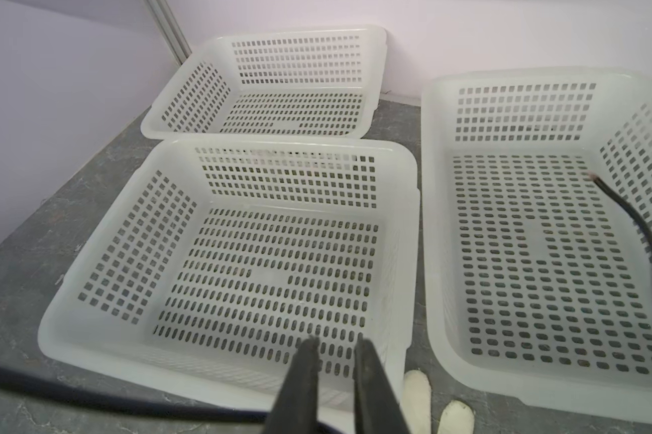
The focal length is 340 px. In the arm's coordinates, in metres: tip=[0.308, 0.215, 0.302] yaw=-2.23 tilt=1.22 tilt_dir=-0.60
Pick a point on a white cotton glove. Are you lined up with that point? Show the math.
White cotton glove: at (455, 427)
Where the gripper would land if lowered straight down: (331, 359)
Offset right in the image ≈ 0.066 m
Offset up in the image ≈ 0.017 m (measured parallel to the ground, though from here the point appears below the landing spot)
Image right, in the arm's axes = (cos(yaw), sin(yaw)) = (cos(-2.23), sin(-2.23)) = (-0.612, -0.790)
Image up, in the arm's axes = (-sin(yaw), cos(yaw)) = (0.790, -0.612)
Move = offset right * image right + offset up * image up = 0.066 * (-0.612, -0.790) + 0.017 * (0.790, -0.612) = (-0.027, -0.063) m
Target = tip + move = (0.308, 0.215) + (-0.027, -0.063) = (0.281, 0.152) m
Distance to move = sqrt((-0.027)^2 + (-0.063)^2) = 0.069 m
Lined up (within 0.02 m)? 0.069 >= 0.02, so no
